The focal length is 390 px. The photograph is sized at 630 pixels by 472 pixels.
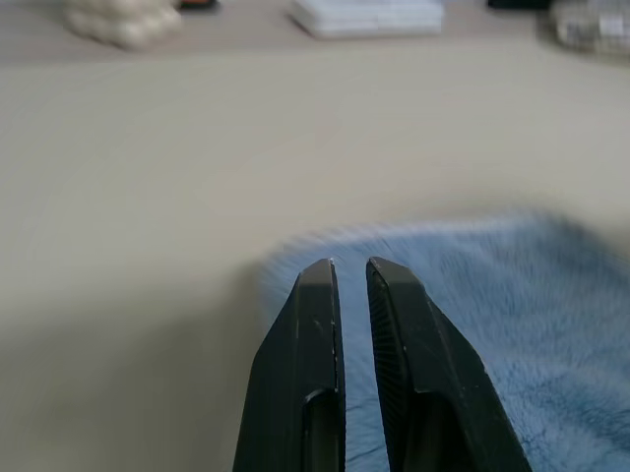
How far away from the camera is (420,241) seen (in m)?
0.20

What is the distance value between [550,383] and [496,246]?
76 mm

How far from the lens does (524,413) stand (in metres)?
0.14

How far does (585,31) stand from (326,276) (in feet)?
2.01

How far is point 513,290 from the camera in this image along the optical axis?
190mm

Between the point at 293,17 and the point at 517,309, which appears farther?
the point at 293,17

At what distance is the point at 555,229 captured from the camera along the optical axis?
0.23 m

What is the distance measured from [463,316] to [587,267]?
0.09 m

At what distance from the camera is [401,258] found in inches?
7.41

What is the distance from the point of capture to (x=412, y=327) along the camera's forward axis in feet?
0.22

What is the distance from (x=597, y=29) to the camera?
1.630 ft

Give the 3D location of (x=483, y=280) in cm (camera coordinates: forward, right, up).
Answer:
(19.1, 8.3, -2.1)

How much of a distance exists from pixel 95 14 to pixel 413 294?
44.6 centimetres

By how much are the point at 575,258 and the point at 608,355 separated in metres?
0.06

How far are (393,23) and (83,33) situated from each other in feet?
1.17

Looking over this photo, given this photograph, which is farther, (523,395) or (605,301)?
(605,301)

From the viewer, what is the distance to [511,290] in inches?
7.49

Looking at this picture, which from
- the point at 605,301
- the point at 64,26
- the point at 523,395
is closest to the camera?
the point at 523,395

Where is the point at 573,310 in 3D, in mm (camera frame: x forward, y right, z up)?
(189, 127, -36)

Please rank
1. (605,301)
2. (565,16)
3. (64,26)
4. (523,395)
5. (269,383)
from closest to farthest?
(269,383) → (523,395) → (605,301) → (64,26) → (565,16)

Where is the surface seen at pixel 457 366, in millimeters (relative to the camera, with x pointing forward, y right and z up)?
(62, 23, -21)

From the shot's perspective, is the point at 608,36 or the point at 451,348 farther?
the point at 608,36

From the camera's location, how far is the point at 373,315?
8.3cm
